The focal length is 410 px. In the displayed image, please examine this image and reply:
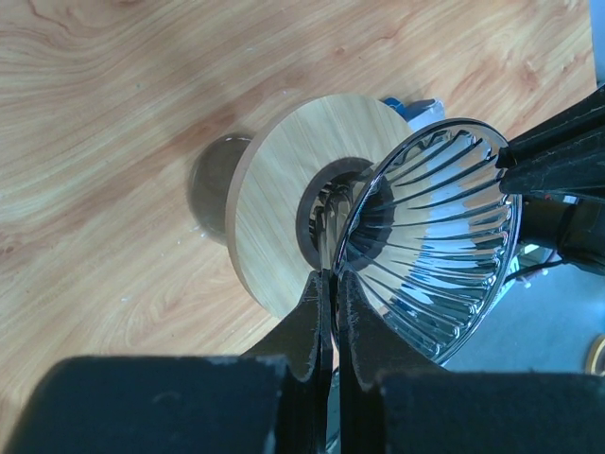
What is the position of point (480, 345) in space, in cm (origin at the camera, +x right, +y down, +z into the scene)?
(25.0, 16.6, 54.9)

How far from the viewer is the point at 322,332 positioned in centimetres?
9.0

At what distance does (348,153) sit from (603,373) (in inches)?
35.82

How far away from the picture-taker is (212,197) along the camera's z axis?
31.5 cm

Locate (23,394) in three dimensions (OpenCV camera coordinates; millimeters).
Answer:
(-180, 109, 279)

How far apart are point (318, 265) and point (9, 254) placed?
7.58 inches

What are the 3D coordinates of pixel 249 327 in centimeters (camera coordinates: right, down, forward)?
(-4.5, 8.6, 35.5)

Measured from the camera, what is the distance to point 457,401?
0.099 feet

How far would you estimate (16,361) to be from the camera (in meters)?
0.273

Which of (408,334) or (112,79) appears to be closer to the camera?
(408,334)

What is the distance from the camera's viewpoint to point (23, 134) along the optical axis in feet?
0.822

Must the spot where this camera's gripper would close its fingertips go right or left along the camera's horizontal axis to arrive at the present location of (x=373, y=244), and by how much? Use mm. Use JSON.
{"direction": "right", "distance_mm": 24}

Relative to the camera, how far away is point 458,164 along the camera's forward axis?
168 millimetres

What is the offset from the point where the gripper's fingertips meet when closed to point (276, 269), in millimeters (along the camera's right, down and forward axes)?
(-24, 0, 39)

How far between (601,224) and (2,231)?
0.526m

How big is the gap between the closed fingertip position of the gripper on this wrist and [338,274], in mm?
15

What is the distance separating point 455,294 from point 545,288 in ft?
1.736

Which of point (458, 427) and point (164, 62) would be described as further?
point (164, 62)

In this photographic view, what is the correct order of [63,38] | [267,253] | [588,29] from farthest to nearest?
[588,29], [63,38], [267,253]

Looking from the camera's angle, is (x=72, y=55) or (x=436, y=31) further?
(x=436, y=31)

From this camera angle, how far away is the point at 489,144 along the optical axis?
158 mm

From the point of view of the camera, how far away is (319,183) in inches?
7.45

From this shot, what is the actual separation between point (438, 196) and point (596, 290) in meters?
0.740

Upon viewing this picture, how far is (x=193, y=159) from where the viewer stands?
0.302 m

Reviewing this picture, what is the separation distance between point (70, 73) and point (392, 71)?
0.258 metres

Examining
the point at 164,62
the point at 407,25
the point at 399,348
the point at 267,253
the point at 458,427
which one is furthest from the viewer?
the point at 407,25

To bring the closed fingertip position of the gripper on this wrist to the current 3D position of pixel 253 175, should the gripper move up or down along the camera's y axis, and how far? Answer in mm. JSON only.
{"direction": "up", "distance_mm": 40}
